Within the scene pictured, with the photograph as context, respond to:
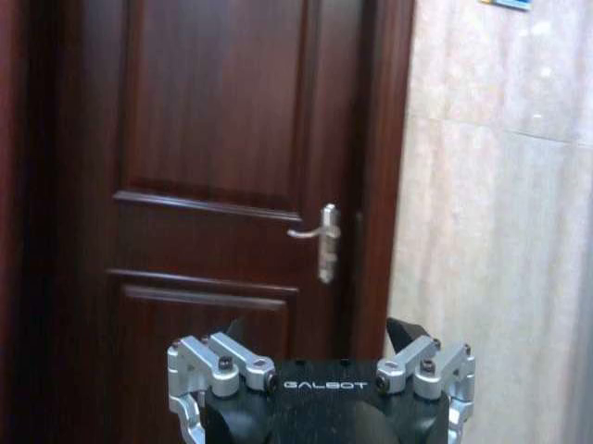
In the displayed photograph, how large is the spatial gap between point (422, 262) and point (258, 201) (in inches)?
15.61

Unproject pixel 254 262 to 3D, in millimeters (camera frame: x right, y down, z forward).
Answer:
(-114, 69, 730)

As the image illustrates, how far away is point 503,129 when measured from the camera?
698 mm

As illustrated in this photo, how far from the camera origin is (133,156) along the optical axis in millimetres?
688

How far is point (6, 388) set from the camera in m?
0.584

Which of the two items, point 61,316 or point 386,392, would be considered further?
point 61,316

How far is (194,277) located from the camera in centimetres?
71.5

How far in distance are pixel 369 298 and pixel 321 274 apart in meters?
0.137

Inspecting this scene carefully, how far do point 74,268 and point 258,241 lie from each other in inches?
16.33

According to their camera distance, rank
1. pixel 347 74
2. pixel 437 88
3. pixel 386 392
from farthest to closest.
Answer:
pixel 347 74
pixel 437 88
pixel 386 392

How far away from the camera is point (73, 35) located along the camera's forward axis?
65.8cm

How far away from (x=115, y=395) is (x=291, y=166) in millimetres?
582

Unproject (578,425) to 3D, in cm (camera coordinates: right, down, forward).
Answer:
(65.9, 36.1, 72.4)

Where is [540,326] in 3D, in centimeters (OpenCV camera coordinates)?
(57.5, 18.5, 72.6)

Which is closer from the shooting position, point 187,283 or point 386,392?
point 386,392

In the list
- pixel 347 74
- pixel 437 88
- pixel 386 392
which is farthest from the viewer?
pixel 347 74

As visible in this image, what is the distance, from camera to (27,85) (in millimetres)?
576

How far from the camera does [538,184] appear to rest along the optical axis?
714 mm

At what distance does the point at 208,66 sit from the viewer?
70.1 centimetres

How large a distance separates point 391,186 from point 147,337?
61.5cm

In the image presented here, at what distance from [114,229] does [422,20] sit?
77.5 cm

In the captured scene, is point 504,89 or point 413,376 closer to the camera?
point 413,376

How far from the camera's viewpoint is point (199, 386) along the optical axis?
0.163 m
